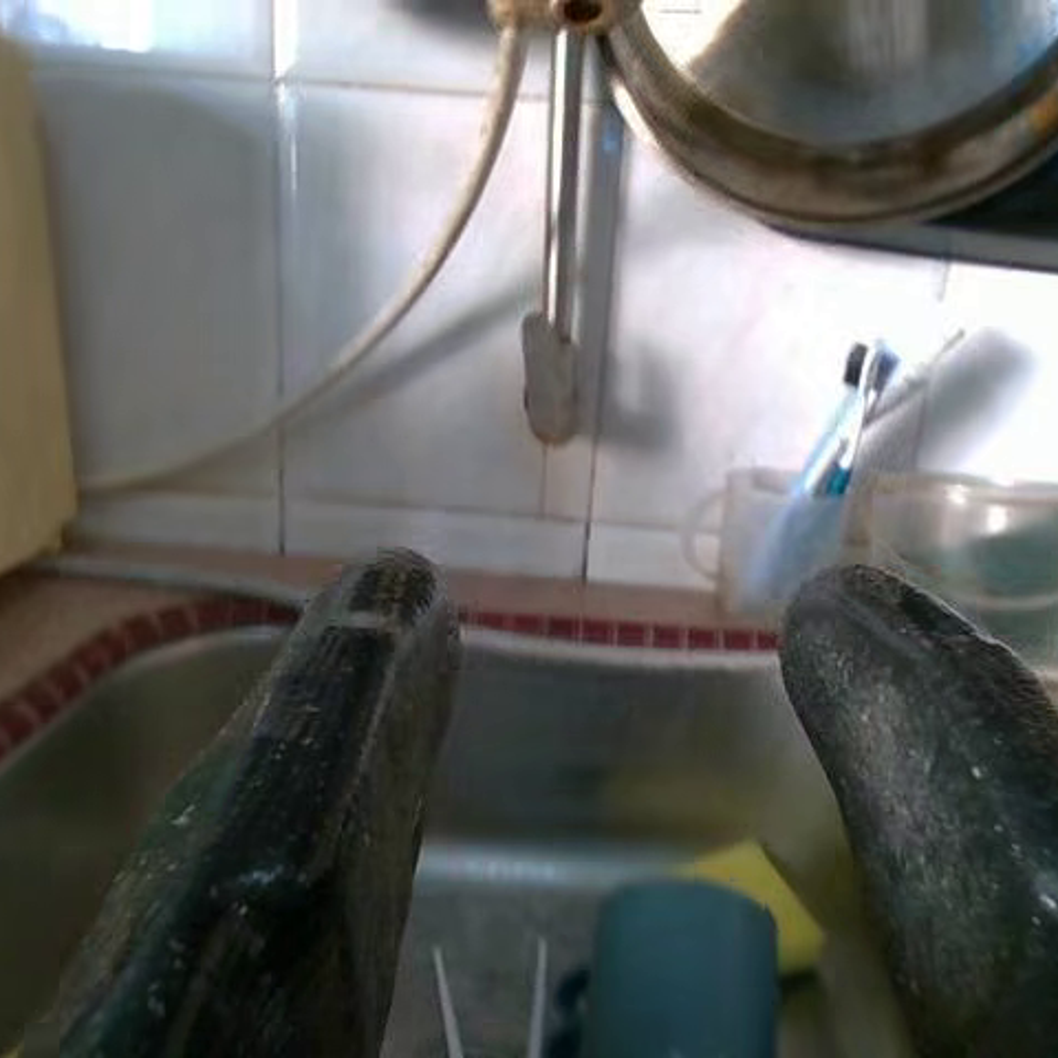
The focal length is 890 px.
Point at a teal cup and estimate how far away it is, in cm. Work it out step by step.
Pixel: (675, 981)
Edges: (591, 968), (776, 968)
Size in the image = 776 - 591 = 185 px
True size: about 7.7 cm
Depth = focal length * true size / size in the image = 890 * 7.7 / 185 = 37.0 cm
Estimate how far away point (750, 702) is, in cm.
46.3
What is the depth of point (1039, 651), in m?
0.434
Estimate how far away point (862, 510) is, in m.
0.458
